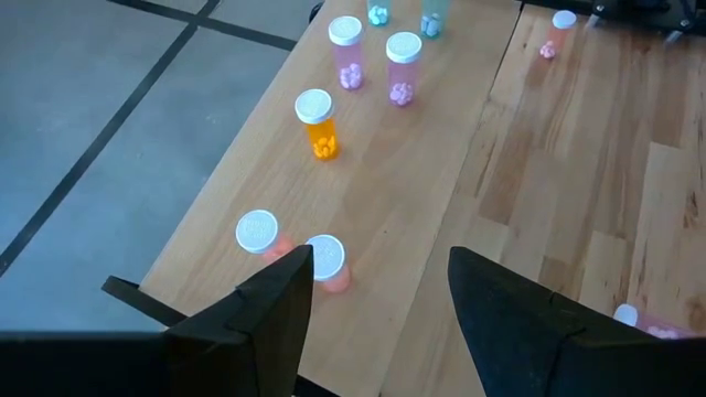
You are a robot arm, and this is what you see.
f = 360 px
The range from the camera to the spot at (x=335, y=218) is 279 millimetres.
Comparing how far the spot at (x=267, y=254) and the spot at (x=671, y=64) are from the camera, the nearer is the spot at (x=267, y=254).
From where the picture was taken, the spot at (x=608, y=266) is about 385 millimetres away.
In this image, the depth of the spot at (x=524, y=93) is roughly 487 millimetres.
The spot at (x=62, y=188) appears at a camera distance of 1491 millimetres.
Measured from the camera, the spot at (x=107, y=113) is 1635 millimetres away.
